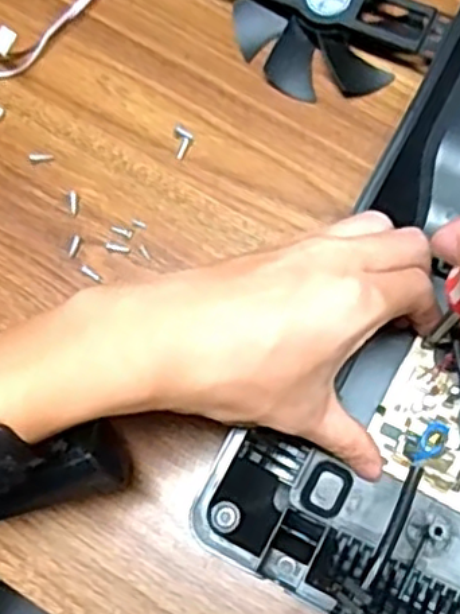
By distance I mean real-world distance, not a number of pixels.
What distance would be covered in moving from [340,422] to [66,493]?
15.1cm

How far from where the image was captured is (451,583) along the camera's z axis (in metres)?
0.363

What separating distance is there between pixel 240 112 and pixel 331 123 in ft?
0.172

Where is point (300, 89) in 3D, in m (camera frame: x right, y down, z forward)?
(0.040, -0.123, 0.462)

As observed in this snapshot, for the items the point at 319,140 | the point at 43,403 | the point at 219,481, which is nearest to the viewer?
the point at 43,403

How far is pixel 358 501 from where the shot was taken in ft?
1.242

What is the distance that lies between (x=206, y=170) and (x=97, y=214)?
65mm

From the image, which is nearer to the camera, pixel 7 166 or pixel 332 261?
pixel 332 261

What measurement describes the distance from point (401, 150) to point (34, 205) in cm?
20.6

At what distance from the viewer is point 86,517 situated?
16.27 inches

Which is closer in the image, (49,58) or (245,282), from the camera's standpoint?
(245,282)

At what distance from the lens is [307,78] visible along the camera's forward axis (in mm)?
463

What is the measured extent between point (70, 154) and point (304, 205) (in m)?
0.136

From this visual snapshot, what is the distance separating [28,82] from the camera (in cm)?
48.7

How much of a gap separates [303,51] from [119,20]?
11.3 cm

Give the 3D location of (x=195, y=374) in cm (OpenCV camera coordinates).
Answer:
(-1.3, 2.6, 31.5)

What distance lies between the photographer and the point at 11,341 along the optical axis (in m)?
0.329

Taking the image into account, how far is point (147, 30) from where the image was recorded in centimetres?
48.8

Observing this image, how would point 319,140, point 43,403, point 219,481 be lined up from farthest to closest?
point 319,140, point 219,481, point 43,403

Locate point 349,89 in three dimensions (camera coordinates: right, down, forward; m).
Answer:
(0.068, -0.123, 0.460)

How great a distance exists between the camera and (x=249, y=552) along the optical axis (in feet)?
1.135

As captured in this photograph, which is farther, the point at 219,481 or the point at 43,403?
the point at 219,481

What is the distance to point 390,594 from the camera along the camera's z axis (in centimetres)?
36.7
